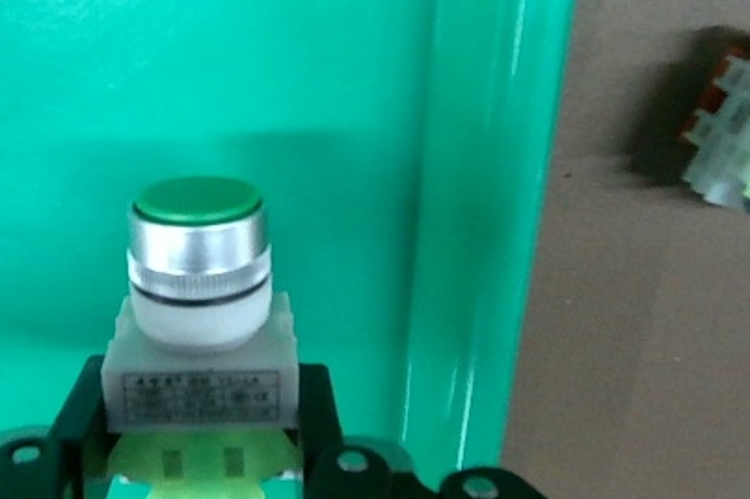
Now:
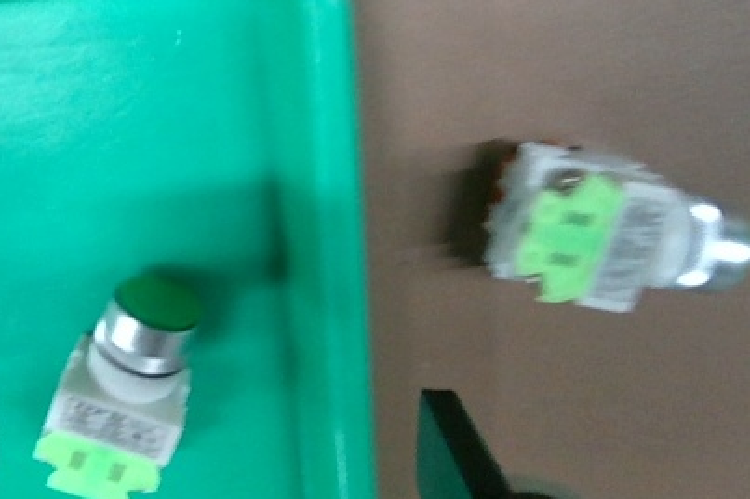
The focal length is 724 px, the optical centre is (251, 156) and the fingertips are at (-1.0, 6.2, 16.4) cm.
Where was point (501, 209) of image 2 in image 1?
[720, 116]
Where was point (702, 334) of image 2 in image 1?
out of view
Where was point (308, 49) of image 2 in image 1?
out of view
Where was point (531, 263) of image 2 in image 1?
out of view
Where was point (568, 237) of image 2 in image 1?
out of view
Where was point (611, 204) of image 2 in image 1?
out of view
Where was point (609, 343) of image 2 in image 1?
out of view
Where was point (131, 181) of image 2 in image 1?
[242, 40]
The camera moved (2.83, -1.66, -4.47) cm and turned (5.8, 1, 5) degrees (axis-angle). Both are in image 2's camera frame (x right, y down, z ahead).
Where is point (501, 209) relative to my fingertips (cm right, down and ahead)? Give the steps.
In image 1: (720, 116)
Lens distortion: small
Without the rotation = (720, 116) rotated by (-5.8, -1, -5) degrees = (699, 150)
Shift in x = 699 - 501 = 198 px
Pixels from centre = 699 - 251 = 448 px
Depth = (focal length × move right - pixels from centre × move ahead) / shift = (724 × 2.83 - 448 × (-4.47)) / 198 = (2048.92 - (-2002.56)) / 198 = 4051.48 / 198 = 20.5 cm
Right of the camera = (x - centre x) × depth / focal length = (501 - 251) × 20.5 / 724 = 7.1 cm
Down from the camera = (y - centre y) × depth / focal length = (209 - 156) × 20.5 / 724 = 1.5 cm
From the fingertips = (right, down, depth) - fingertips = (7.1, 1.5, 20.5) - (-1.0, 6.2, 16.4) = (8.1, -4.7, 4.1) cm
If I closed now, would that point be between the fingertips? no
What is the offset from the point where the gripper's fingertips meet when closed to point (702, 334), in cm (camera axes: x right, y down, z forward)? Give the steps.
In image 1: out of view, so can't triangulate
Depth ≈ 22.6 cm
Right of the camera ≈ 14.3 cm
Down from the camera ≈ 5.6 cm
From the fingertips = (right, down, depth) - fingertips = (14.3, 5.6, 22.6) - (-1.0, 6.2, 16.4) = (15.3, -0.6, 6.2) cm
If I closed now, would that point be between the fingertips? no
